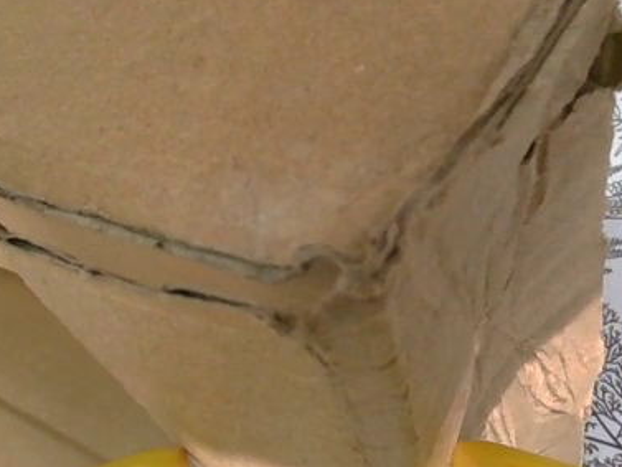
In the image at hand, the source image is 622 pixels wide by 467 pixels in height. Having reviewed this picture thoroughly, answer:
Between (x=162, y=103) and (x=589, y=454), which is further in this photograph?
(x=589, y=454)

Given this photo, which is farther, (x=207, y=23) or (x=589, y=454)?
(x=589, y=454)

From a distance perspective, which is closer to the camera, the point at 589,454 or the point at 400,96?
the point at 400,96

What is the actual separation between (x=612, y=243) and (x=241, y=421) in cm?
15.3

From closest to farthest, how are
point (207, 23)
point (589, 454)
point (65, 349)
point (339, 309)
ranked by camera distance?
point (339, 309) < point (207, 23) < point (589, 454) < point (65, 349)

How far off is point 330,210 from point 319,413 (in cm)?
2.6

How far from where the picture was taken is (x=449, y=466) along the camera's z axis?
88 mm

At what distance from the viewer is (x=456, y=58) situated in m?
0.06

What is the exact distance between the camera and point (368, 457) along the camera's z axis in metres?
0.07

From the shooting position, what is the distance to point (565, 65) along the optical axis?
6.6 cm

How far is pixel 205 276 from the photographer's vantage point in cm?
5.9

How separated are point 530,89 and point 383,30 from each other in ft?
0.05

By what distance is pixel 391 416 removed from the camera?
0.220 feet

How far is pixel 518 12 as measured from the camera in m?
0.06

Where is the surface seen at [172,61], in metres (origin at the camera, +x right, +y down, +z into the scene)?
(-0.016, -0.020, 0.074)

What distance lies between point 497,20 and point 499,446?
0.184ft

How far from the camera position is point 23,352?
0.28m

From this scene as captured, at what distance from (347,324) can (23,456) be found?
252 mm

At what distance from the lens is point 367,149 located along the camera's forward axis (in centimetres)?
5.7

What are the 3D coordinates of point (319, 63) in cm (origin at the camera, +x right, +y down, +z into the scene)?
(0.1, -1.7, 6.6)

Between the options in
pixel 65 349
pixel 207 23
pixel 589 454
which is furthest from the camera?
pixel 65 349

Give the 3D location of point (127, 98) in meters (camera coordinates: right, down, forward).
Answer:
(-0.020, -0.015, 0.072)

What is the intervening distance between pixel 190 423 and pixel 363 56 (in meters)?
0.06
